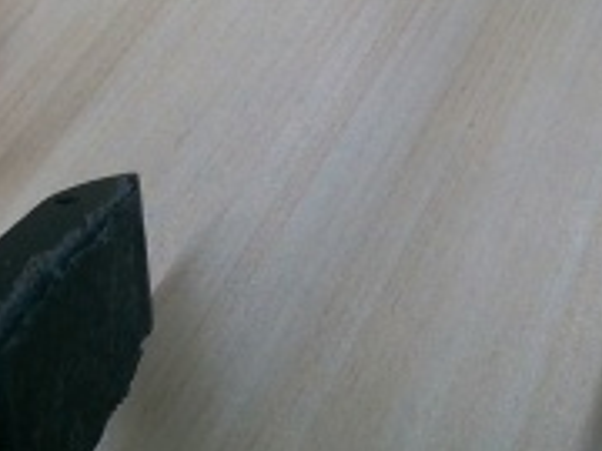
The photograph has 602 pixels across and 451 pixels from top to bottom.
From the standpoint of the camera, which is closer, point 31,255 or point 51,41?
point 31,255

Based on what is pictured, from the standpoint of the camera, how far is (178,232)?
11.4 centimetres

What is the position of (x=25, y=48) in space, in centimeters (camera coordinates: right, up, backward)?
(-4.8, 3.1, -13.0)

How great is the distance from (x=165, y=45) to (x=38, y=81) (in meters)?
0.022

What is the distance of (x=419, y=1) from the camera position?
0.420ft

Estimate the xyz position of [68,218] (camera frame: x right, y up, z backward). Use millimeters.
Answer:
(-24, 1, -78)

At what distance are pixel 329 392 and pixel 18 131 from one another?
0.219ft

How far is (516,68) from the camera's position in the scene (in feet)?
0.396

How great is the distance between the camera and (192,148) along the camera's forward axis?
0.392ft

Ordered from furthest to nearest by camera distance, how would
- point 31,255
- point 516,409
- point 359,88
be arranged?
1. point 359,88
2. point 516,409
3. point 31,255

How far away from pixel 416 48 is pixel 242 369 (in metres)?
0.061

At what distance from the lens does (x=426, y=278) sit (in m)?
0.108

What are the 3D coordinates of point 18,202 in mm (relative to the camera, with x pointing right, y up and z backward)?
(-44, 4, -118)

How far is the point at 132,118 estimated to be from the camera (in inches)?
4.83

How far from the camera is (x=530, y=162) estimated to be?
0.114 metres

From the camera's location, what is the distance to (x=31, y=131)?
0.404 feet

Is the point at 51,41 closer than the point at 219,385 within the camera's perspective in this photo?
No

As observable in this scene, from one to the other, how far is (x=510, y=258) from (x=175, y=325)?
5.0 centimetres

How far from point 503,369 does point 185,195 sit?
0.180 feet

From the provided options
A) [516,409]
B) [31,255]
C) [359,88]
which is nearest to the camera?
[31,255]

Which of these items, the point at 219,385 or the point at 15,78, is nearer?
the point at 219,385

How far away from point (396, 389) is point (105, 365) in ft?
0.134

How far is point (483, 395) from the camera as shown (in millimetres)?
101
